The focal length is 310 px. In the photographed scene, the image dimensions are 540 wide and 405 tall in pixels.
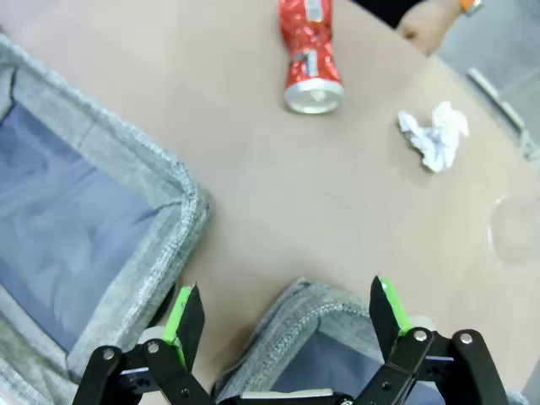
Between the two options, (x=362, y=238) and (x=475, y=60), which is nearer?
(x=362, y=238)

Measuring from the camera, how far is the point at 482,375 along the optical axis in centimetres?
6.6

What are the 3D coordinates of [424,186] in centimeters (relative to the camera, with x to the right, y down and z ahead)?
(15.2, -2.2, 27.2)

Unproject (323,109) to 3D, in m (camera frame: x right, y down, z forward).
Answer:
(0.049, -0.088, 0.259)

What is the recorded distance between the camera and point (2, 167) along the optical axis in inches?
8.75

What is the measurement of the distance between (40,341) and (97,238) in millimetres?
118

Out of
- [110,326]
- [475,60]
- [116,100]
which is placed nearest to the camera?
[110,326]

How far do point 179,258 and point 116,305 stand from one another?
9.3cm

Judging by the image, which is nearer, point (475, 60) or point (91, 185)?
point (91, 185)

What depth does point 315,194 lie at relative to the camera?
259 millimetres

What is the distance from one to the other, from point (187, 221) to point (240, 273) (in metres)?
0.094

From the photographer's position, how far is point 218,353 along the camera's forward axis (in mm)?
234

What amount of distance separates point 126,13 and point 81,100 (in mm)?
174

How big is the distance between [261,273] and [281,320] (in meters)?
0.051

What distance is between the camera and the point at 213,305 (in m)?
0.238

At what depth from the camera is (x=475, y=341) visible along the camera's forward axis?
3.14 inches

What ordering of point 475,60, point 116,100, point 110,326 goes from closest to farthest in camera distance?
point 110,326, point 116,100, point 475,60

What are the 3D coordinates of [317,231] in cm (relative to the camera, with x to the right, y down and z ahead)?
(4.2, 1.8, 25.5)

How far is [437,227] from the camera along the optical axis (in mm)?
269

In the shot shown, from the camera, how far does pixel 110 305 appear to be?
0.724ft

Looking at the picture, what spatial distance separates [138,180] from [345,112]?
0.192 meters

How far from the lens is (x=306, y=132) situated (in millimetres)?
265

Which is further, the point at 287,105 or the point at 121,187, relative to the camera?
the point at 287,105
